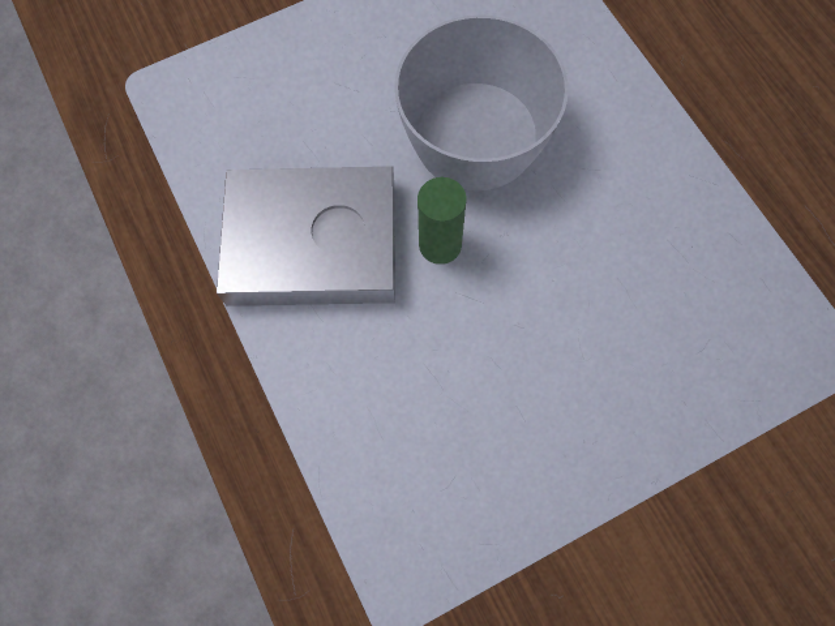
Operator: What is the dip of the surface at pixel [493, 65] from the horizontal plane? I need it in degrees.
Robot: Approximately 77°
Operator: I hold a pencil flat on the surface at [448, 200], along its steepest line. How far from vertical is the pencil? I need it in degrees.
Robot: Approximately 90°
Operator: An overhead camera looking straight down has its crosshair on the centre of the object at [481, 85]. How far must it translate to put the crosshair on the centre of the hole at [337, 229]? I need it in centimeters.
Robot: Approximately 12.4cm
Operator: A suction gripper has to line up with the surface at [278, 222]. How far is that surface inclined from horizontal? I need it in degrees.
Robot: Approximately 0°
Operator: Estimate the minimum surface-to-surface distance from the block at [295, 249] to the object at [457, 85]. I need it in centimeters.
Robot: Approximately 1.8cm
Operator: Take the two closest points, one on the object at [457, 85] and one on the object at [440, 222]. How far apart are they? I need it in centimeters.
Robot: Approximately 1.8cm
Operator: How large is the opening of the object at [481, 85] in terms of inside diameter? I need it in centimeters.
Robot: Approximately 10.5cm
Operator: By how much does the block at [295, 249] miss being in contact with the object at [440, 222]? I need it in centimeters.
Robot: Approximately 1.6cm
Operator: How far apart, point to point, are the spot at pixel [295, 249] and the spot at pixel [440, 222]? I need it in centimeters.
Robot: Approximately 9.9cm
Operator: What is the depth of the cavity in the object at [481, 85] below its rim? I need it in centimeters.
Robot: Approximately 5.5cm
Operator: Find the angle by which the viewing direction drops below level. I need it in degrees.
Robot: Approximately 71°
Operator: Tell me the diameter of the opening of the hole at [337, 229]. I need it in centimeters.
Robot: Approximately 3.4cm
